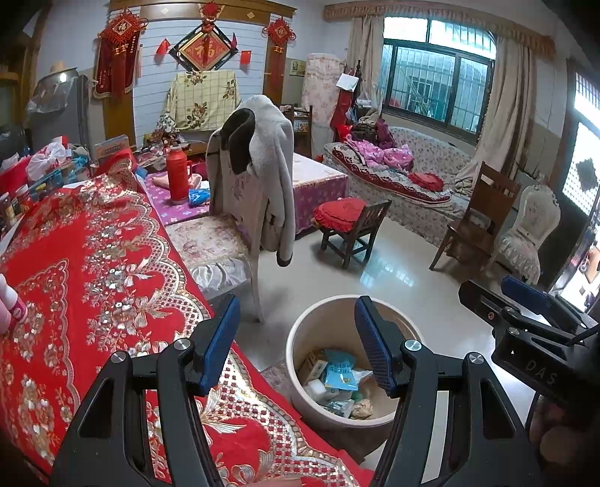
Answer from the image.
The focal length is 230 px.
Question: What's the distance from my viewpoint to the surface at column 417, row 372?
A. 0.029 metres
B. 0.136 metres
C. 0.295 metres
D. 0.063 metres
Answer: D.

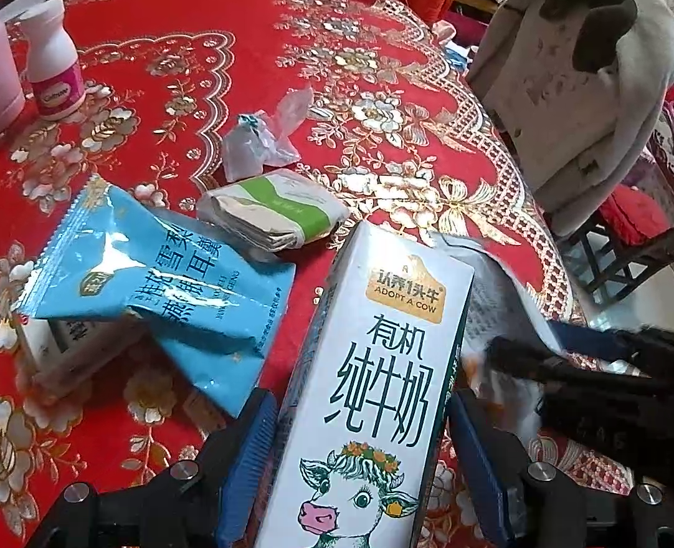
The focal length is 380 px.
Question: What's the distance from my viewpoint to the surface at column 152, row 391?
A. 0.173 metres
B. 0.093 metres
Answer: A.

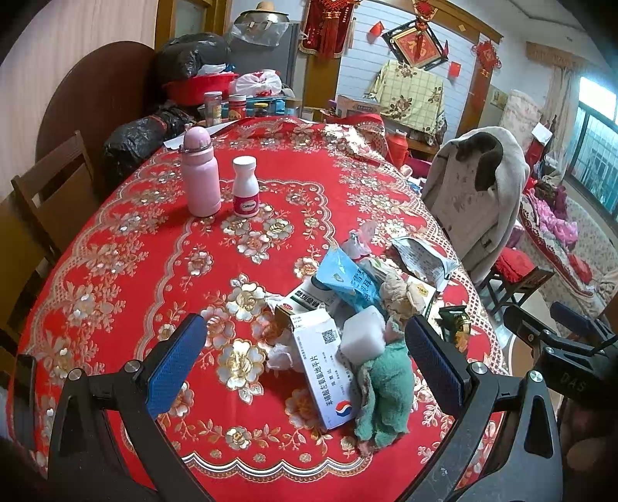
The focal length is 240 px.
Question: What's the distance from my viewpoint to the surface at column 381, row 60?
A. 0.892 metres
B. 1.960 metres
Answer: B.

